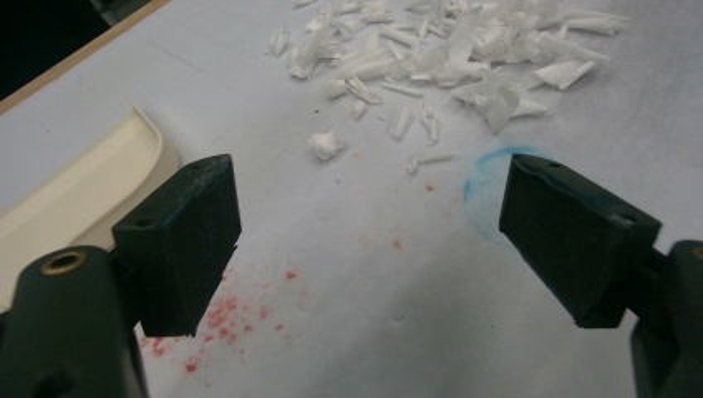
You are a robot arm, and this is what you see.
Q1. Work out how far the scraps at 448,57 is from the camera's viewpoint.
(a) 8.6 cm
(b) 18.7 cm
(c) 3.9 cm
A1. (b) 18.7 cm

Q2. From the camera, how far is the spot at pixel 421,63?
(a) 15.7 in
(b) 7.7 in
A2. (b) 7.7 in

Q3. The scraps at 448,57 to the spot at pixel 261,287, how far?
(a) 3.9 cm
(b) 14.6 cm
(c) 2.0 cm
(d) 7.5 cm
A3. (b) 14.6 cm

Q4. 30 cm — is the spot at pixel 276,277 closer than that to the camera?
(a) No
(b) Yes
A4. (b) Yes

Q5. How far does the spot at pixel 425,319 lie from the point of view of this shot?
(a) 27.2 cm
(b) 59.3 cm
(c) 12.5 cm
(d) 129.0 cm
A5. (c) 12.5 cm

